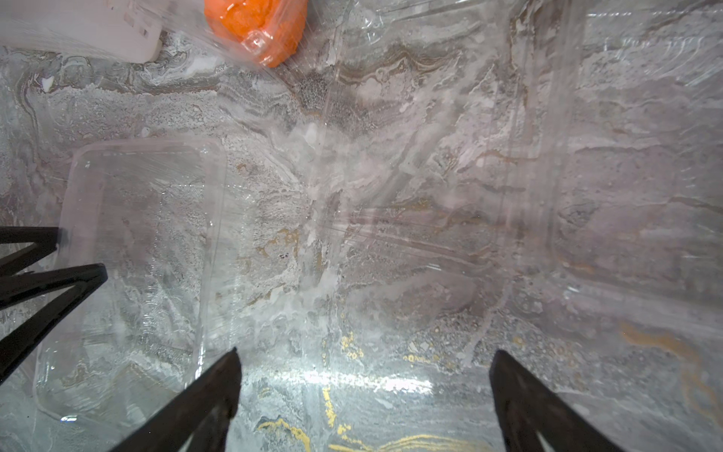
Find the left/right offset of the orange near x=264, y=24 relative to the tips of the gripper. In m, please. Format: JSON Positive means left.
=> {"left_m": 0.064}
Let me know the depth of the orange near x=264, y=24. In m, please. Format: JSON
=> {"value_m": 0.163}
